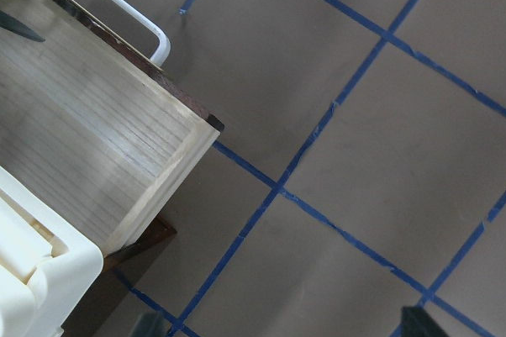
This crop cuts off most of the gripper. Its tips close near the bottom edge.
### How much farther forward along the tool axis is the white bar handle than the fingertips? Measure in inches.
Approx. 9.4 in

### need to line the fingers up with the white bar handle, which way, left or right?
Left

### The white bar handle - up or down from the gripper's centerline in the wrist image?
Up

